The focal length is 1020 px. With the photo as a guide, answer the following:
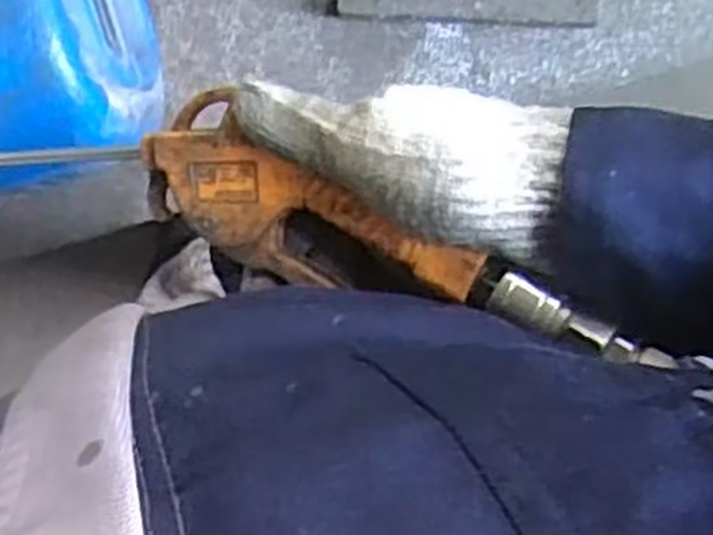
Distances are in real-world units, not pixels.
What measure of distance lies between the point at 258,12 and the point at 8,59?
0.892 feet

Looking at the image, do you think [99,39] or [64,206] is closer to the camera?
[99,39]

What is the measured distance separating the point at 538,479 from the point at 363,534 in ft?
0.100

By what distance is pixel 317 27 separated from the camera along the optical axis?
79.4cm

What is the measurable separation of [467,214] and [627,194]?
0.048 metres

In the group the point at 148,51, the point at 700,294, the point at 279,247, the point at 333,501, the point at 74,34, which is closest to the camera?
the point at 333,501

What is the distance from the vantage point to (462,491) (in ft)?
0.556

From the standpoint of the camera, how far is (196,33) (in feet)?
2.591

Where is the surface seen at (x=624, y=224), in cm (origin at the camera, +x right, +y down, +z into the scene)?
(7.8, -1.3, 29.8)

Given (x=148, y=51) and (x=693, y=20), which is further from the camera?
(x=693, y=20)

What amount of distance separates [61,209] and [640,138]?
0.600 m

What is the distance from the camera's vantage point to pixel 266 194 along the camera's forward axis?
0.362 m

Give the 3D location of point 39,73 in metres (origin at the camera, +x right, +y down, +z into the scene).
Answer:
(-0.176, -0.108, 0.562)

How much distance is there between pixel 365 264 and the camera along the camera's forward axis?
37.4 centimetres

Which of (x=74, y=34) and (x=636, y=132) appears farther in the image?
(x=74, y=34)

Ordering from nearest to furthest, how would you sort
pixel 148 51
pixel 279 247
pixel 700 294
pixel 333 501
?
pixel 333 501, pixel 700 294, pixel 279 247, pixel 148 51

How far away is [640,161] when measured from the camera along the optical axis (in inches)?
11.70

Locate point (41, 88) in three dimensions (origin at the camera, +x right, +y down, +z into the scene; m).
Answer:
(-0.177, -0.100, 0.566)

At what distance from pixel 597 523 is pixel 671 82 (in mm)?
1223

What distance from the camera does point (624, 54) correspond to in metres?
0.793

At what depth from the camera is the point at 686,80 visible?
1.291 meters

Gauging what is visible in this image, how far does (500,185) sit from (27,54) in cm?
34.8

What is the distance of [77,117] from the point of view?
1.912ft
